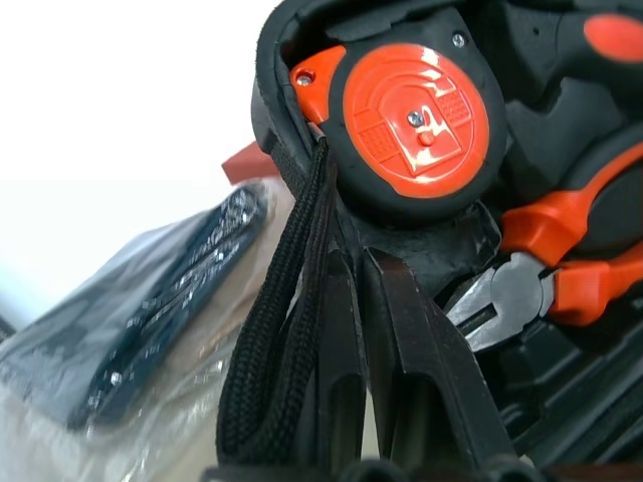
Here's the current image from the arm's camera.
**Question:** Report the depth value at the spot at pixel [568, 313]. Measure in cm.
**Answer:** 12.4cm

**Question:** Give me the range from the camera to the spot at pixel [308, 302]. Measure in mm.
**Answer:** 67mm

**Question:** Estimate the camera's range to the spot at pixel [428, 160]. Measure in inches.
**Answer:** 4.1in

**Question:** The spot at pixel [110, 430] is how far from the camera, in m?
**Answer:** 0.246m

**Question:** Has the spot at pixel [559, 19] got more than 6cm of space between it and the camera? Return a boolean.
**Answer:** true

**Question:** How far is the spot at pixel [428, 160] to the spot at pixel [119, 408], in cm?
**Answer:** 24.9cm

